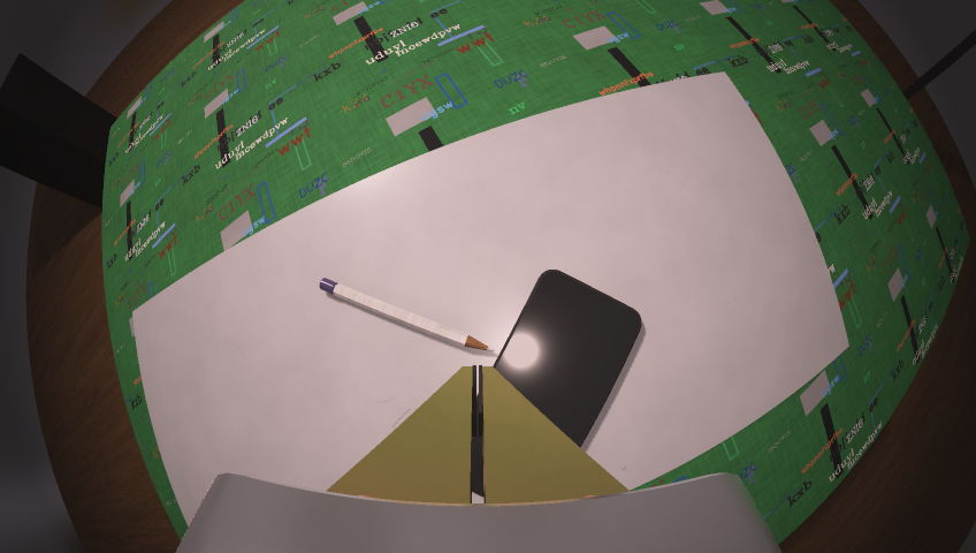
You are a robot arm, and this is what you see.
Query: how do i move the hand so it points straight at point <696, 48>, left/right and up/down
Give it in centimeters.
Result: Right: 21.7cm, then up: 16.9cm
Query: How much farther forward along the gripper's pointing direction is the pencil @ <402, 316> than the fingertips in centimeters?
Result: 12.6cm
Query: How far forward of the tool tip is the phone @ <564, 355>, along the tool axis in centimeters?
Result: 10.4cm
